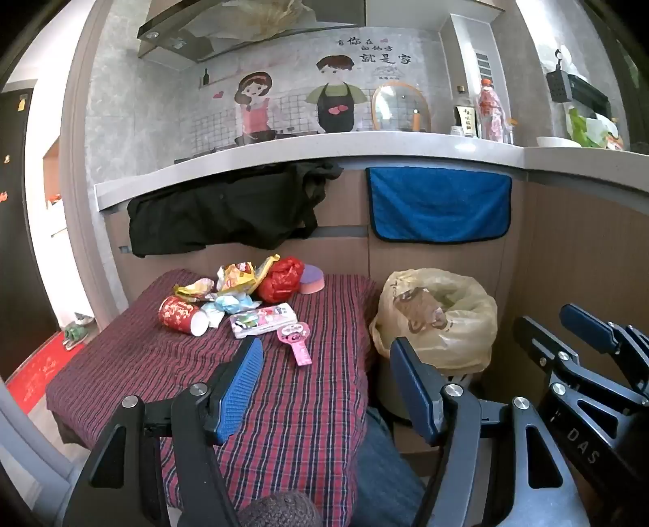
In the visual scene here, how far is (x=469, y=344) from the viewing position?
0.35 metres

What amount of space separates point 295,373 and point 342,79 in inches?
44.47

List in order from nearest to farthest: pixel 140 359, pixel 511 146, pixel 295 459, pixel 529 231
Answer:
1. pixel 295 459
2. pixel 140 359
3. pixel 511 146
4. pixel 529 231

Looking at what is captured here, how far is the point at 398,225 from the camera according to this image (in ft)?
1.73

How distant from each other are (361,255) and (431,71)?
966 mm

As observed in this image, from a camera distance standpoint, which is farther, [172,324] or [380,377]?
[380,377]

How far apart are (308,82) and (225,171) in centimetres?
72.5

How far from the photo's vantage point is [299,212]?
1.657ft

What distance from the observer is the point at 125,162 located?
0.70 m

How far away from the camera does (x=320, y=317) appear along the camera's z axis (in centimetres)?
44.4

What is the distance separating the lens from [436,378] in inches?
3.10

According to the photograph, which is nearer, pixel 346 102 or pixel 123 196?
pixel 123 196

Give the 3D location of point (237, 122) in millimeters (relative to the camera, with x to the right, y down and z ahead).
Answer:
(-422, -727, 983)

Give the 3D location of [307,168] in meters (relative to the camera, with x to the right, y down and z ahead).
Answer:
(-0.036, -0.213, 0.471)

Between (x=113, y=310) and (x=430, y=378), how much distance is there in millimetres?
1057

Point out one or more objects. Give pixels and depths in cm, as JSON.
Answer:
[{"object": "scrunched red plastic bag", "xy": [281, 279], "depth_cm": 48.0}, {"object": "purple-and-pink round sponge", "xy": [311, 279], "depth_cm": 53.7}, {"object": "black garment", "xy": [219, 210], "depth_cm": 54.7}, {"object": "yellowish bag", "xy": [442, 316], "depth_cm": 36.3}, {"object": "pink tag-shaped wrapper", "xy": [299, 342], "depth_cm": 35.6}, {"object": "red paper cup", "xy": [183, 315], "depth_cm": 38.1}]

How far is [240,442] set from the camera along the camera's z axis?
0.703 ft

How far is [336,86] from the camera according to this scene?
2.851 feet
